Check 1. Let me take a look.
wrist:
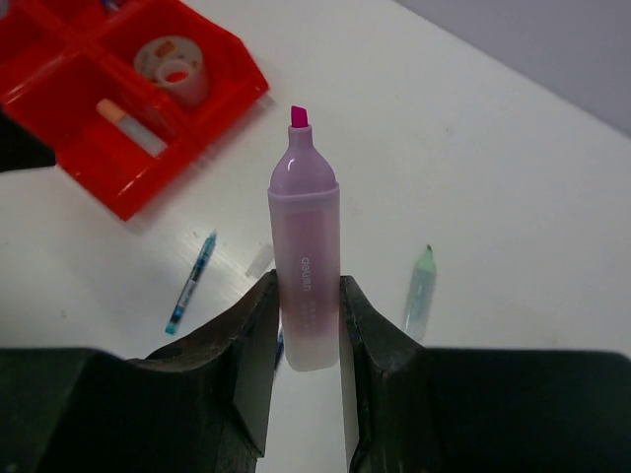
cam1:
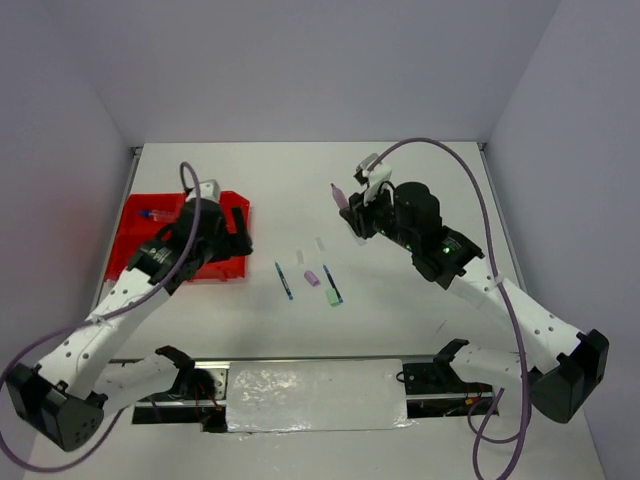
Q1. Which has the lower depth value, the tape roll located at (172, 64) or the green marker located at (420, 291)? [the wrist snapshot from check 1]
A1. the green marker

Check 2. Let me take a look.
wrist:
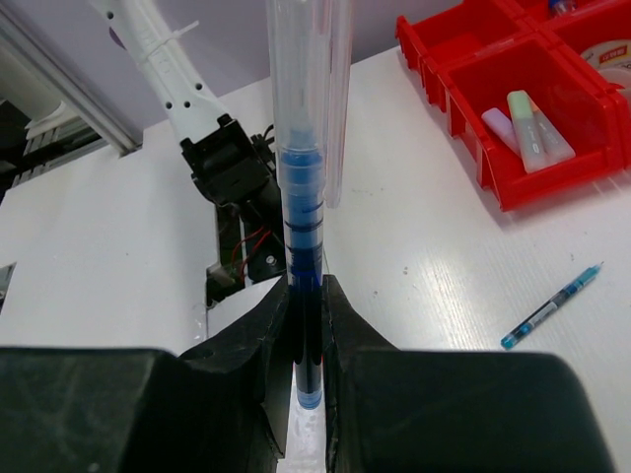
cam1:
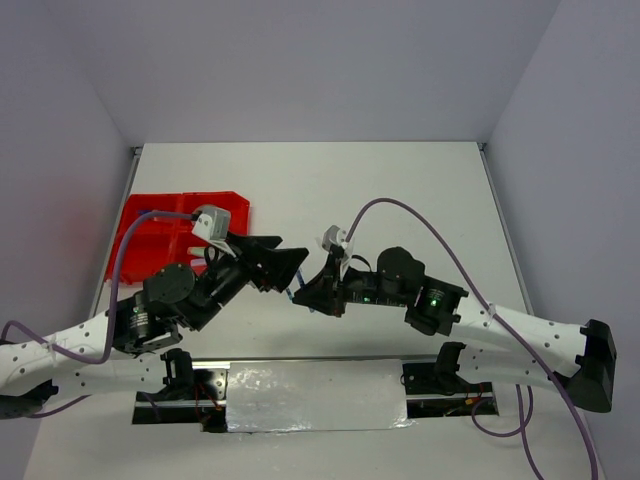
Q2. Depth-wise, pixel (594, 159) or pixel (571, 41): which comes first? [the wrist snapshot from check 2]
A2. pixel (594, 159)

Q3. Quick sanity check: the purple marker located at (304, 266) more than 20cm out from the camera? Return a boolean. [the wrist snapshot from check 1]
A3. false

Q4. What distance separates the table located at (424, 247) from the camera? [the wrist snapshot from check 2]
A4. roughly 42.6cm

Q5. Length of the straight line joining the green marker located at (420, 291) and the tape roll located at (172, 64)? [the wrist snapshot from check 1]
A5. roughly 43.2cm

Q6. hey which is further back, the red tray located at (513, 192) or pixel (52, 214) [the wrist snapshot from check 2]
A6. pixel (52, 214)

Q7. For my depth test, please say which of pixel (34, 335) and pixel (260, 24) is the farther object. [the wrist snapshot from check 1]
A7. pixel (260, 24)

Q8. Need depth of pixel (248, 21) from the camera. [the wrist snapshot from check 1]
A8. roughly 56.8cm

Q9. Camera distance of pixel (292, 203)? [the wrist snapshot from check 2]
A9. roughly 9.5cm

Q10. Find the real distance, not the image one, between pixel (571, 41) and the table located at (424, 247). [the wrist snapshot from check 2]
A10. roughly 29.1cm

